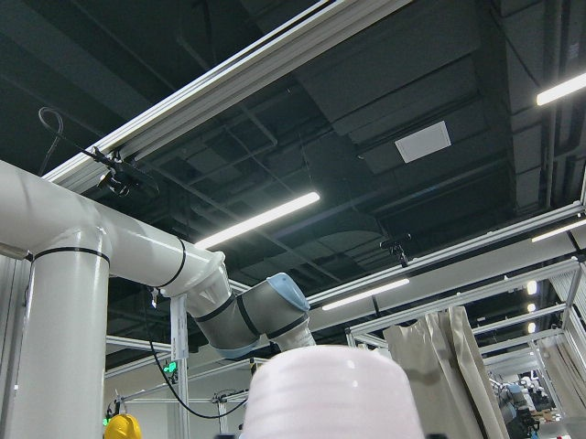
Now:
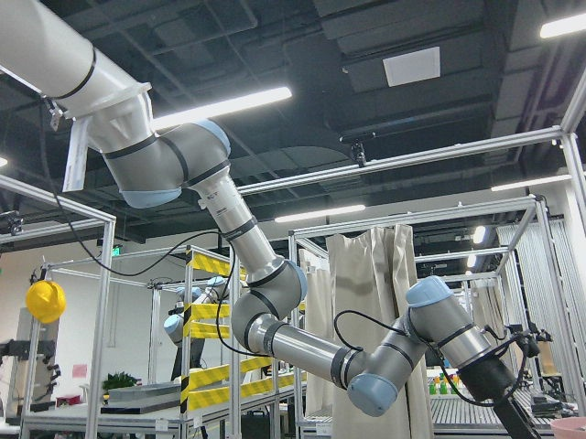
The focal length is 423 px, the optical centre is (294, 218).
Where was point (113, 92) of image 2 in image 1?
[200, 271]
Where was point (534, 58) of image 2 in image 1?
[536, 115]
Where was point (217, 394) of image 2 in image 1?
out of view
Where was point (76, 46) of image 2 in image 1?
[169, 241]
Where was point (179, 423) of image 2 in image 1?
out of view
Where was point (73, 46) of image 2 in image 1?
[167, 242]
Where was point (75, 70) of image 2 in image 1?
[172, 262]
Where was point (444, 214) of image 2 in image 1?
[492, 290]
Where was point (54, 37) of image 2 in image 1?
[156, 244]
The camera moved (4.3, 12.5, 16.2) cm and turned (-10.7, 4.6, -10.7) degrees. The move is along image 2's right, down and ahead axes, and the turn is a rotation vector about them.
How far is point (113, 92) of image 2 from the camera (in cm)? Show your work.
Same point in image 1: (200, 271)
Lens distortion: small
With the camera's turn undone = (200, 271) rotated by (10.7, -4.6, 10.7) degrees = (163, 170)
Disparity in y = 170 - 92 = 78 px
Pixels from centre = 170 - 218 = -48 px
Depth = (focal length * move down - pixels from centre * move ahead) / disparity = (423 * 12.5 - (-48) * 16.2) / 78 = (5287.5 - (-777.6)) / 78 = 6065.1 / 78 = 77.8 cm
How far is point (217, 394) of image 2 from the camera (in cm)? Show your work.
Same point in image 1: out of view, so can't triangulate
Depth by eye ≈ 250.8 cm
